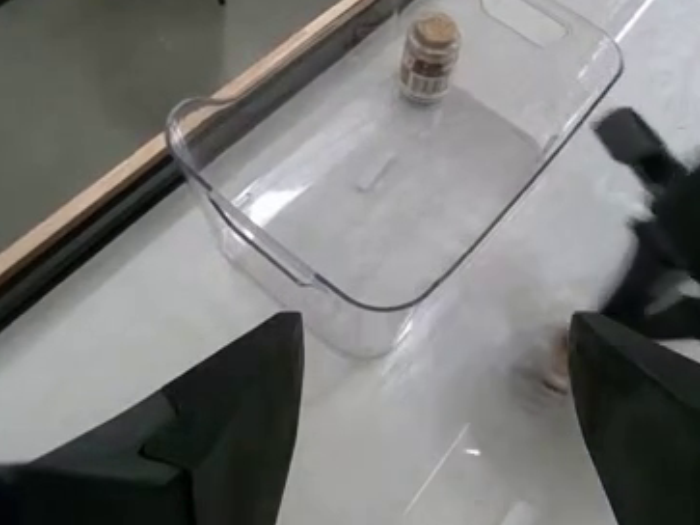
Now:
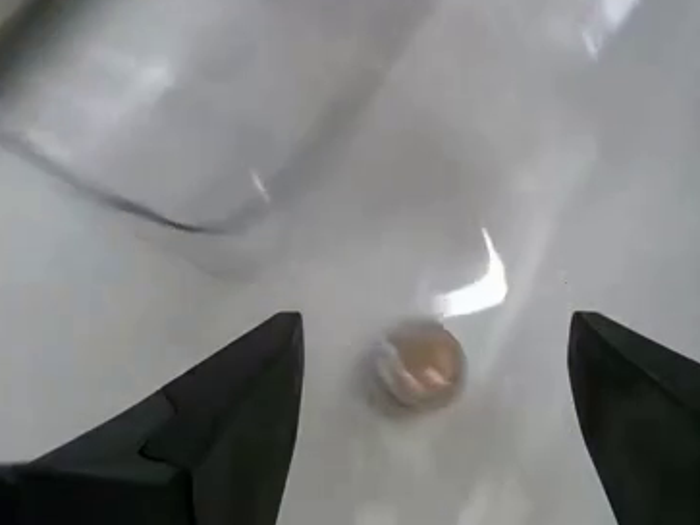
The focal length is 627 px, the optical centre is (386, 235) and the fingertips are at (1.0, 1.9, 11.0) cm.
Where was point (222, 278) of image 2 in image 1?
[355, 359]
